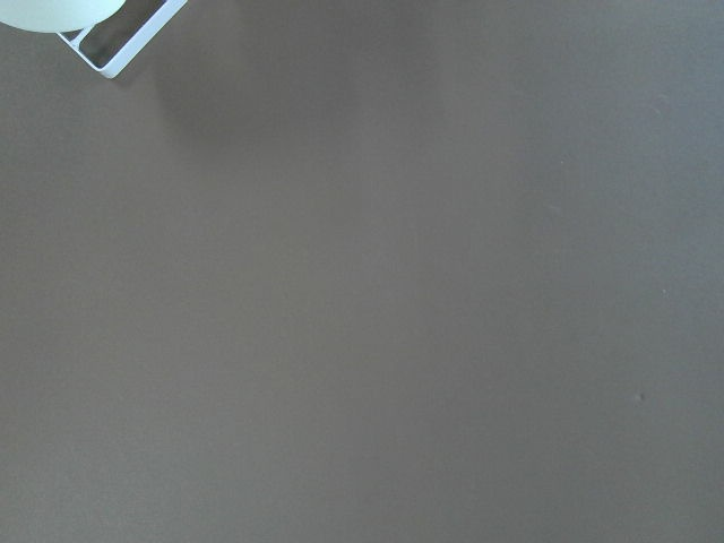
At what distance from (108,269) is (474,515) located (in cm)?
28.6

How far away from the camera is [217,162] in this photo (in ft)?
1.10

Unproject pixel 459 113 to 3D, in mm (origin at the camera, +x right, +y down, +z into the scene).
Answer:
(62, -103, 337)

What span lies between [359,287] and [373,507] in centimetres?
14.4

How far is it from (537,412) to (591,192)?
147 millimetres

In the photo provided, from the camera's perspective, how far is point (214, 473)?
34.2 cm

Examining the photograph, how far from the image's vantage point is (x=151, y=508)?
13.45 inches

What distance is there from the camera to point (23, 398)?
33.8cm

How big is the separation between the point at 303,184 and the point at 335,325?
92 millimetres

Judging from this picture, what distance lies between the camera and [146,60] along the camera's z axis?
333 mm

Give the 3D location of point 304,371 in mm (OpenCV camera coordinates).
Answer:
(-37, 63, 341)

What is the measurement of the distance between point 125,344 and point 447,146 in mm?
243

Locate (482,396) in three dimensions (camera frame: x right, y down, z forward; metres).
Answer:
(0.078, 0.079, 0.343)

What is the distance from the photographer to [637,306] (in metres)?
0.34

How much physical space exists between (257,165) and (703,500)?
0.37m

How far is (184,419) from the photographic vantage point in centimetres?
34.0

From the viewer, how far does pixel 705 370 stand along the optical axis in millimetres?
344

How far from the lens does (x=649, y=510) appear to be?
0.35 meters
